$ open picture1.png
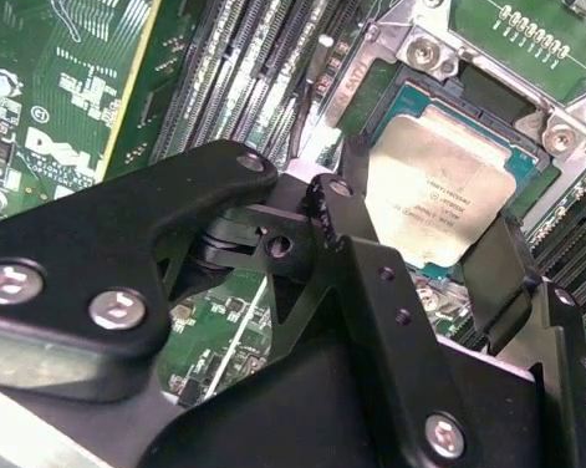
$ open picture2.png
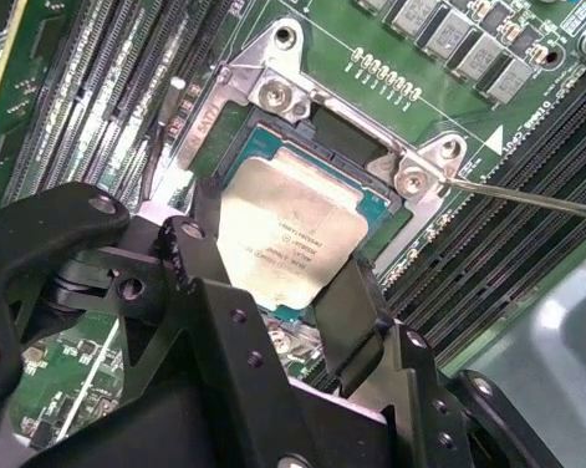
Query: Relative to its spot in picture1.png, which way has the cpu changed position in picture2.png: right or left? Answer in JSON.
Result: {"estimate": "left"}
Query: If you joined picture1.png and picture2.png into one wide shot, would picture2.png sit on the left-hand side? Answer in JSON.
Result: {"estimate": "no"}
